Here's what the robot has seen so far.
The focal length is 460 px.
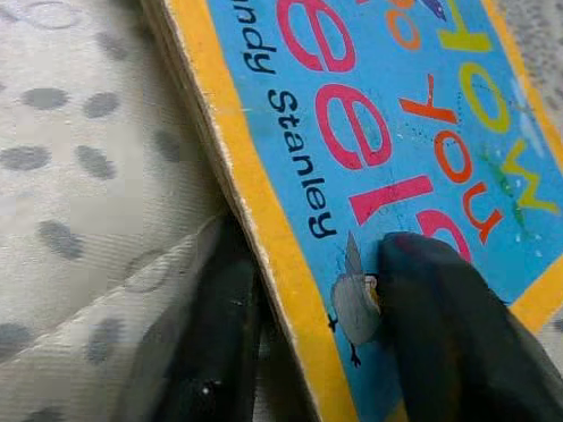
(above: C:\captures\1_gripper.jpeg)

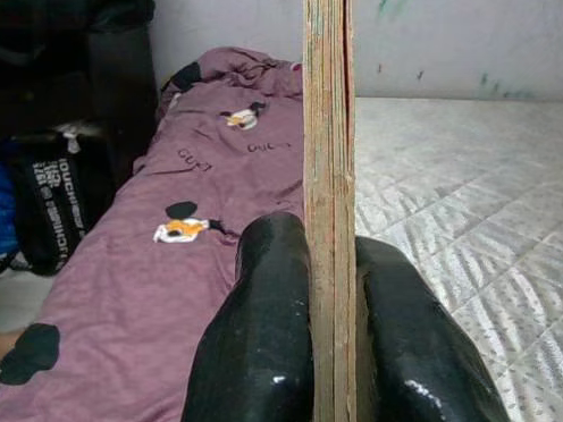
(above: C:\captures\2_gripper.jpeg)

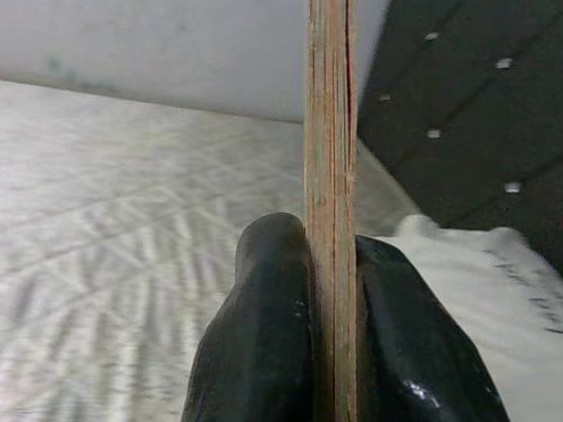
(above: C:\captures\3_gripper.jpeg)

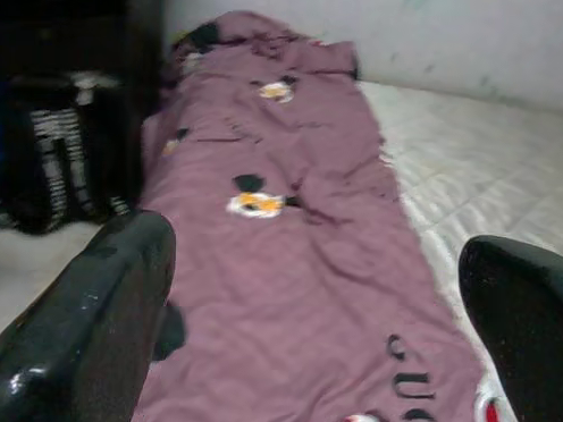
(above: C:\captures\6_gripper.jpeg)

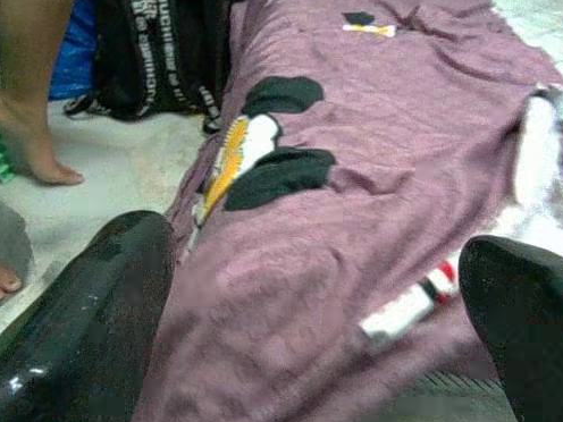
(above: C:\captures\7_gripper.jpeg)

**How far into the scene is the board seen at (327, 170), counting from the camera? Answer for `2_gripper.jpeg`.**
8.0 cm.

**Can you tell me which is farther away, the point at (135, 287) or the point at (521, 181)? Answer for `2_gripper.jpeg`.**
The point at (521, 181).

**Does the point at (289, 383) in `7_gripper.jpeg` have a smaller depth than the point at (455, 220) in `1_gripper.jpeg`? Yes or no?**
No.

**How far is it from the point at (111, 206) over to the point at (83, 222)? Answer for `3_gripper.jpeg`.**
6.5 cm.

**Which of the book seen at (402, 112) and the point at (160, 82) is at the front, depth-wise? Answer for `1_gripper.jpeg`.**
The point at (160, 82).

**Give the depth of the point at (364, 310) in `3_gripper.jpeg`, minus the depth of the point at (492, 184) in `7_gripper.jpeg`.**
-22.0 cm.

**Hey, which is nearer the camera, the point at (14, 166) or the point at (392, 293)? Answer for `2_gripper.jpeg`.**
The point at (392, 293).

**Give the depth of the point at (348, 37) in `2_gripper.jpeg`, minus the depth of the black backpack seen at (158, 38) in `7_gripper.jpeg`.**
-107.7 cm.

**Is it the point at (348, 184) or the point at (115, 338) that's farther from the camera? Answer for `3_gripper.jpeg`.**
The point at (115, 338).

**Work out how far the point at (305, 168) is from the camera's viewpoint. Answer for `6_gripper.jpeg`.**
84.5 cm.

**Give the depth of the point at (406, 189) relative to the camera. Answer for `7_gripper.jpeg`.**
29.2 cm.

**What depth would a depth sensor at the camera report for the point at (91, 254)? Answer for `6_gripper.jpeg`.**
7.7 cm.

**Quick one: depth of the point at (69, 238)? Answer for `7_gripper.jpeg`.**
89.9 cm.

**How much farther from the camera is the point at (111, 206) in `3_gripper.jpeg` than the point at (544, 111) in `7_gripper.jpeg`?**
50.6 cm.

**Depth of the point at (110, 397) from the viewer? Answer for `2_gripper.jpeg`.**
49.1 cm.

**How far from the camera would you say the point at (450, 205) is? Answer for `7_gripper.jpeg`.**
27.8 cm.

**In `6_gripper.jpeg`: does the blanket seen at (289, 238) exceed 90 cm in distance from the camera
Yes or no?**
No.

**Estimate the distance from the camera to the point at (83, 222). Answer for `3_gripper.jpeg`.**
75.7 cm.

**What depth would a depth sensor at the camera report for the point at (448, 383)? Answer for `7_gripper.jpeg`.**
25.1 cm.

